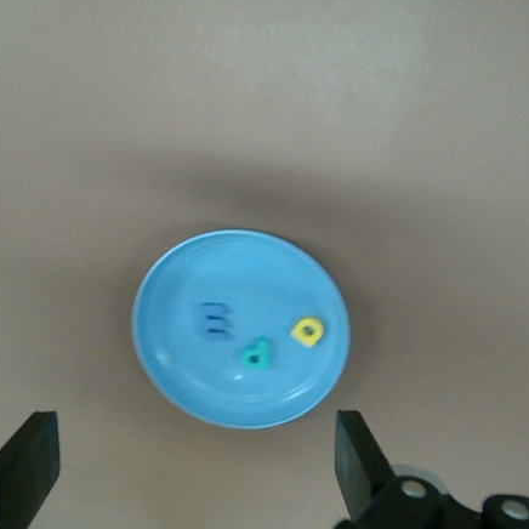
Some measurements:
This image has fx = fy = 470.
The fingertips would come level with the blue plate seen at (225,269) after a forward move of 10.8 in.
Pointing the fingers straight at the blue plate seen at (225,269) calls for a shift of 0.3 in to the right and 0.5 in up.
